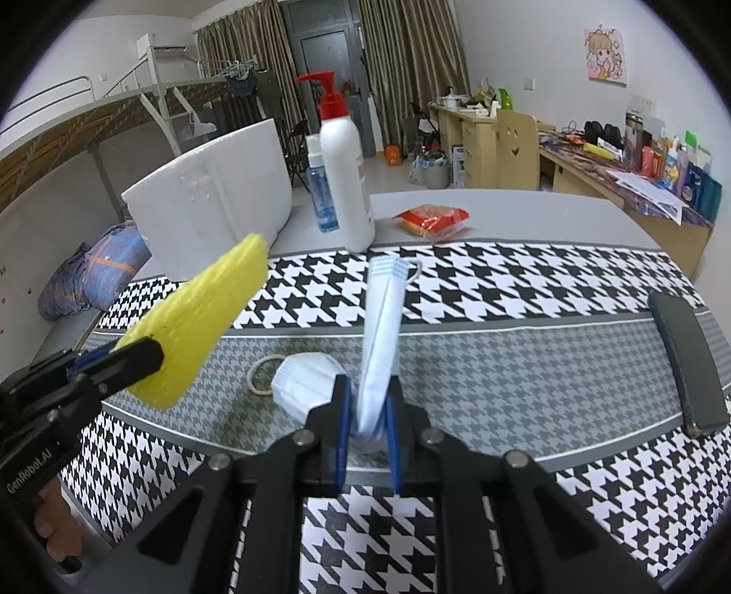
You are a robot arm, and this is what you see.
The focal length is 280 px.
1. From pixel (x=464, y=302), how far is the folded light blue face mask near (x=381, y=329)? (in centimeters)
13.3 cm.
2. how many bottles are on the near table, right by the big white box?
there are two bottles by the white box.
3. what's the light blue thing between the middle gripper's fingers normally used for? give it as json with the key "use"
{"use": "covering the nose and mouth"}
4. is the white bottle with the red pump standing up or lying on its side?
it's standing upright.
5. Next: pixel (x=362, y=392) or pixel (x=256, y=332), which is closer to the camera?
Pixel (x=362, y=392).
